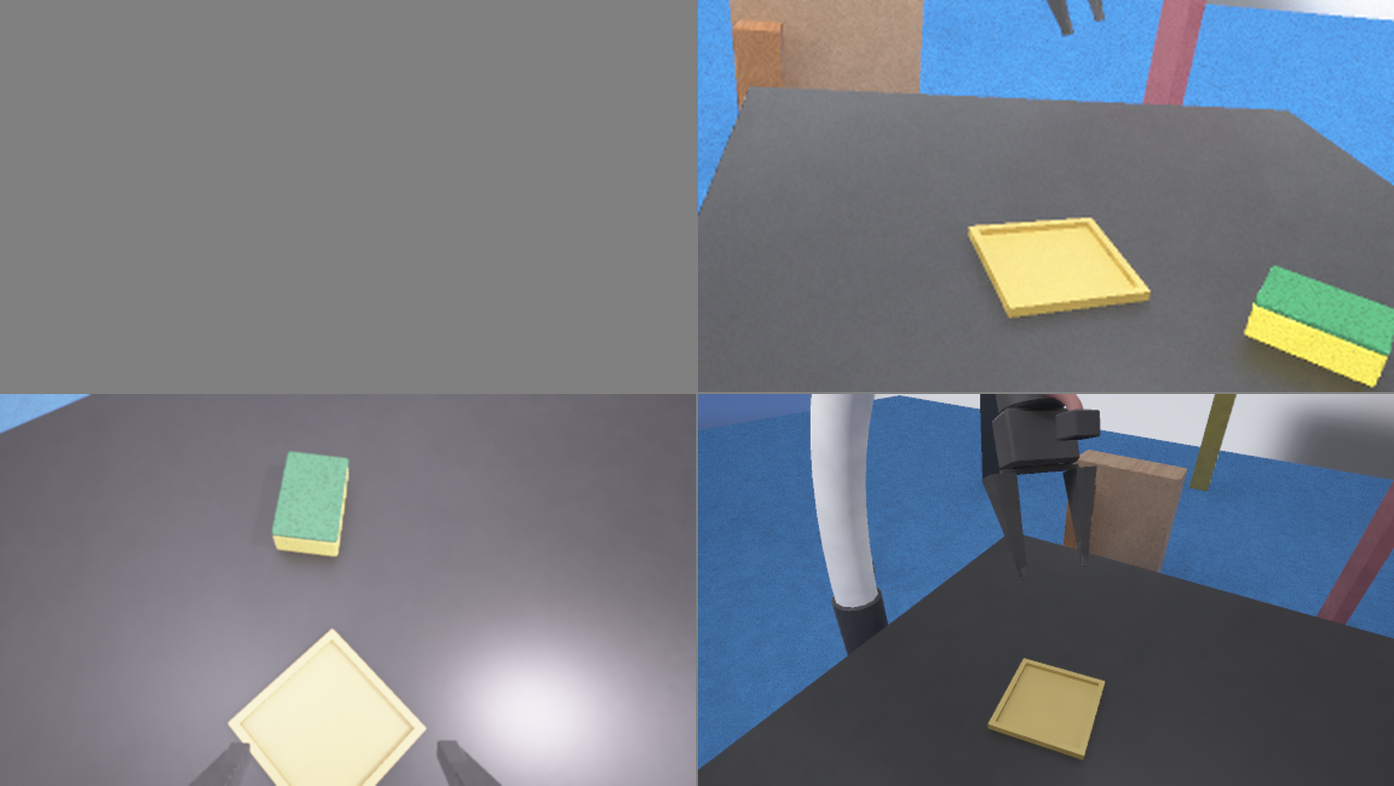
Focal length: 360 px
The camera sees the tray located at <328, 720> at a depth of 0.366 m.
The camera is separated from the sponge located at <311, 504> by 0.408 m.
Going straight from the tray located at <328, 720> to the sponge located at <311, 504> covers 0.237 m.
The surface at <183, 428> appears at a camera distance of 0.486 m.
The camera sees the surface at <299, 635> at a depth of 0.397 m.
The depth of the surface at <553, 708> is 0.383 m.
